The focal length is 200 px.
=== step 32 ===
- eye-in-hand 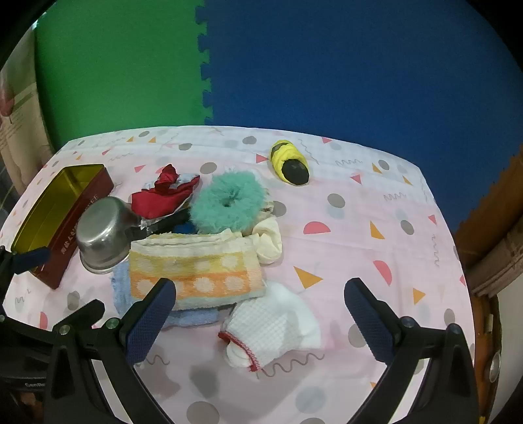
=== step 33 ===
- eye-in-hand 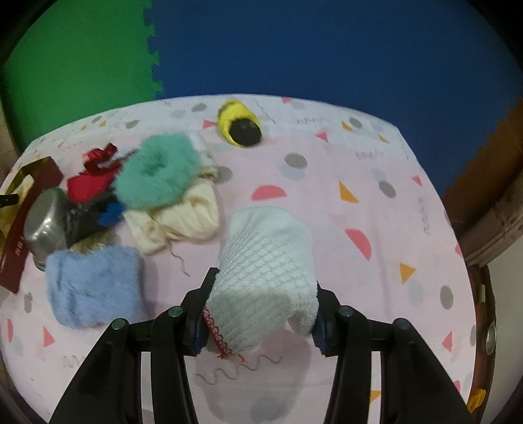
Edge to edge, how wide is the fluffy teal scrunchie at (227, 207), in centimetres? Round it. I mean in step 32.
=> around 8 centimetres
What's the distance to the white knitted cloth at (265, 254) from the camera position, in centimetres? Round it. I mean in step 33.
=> around 10 centimetres
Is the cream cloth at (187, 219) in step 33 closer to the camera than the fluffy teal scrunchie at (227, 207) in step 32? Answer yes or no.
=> yes
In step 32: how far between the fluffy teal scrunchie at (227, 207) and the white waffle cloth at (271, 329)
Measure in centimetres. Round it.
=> around 13 centimetres
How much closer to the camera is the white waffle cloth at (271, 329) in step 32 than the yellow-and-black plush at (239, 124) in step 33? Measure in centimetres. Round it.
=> 10 centimetres
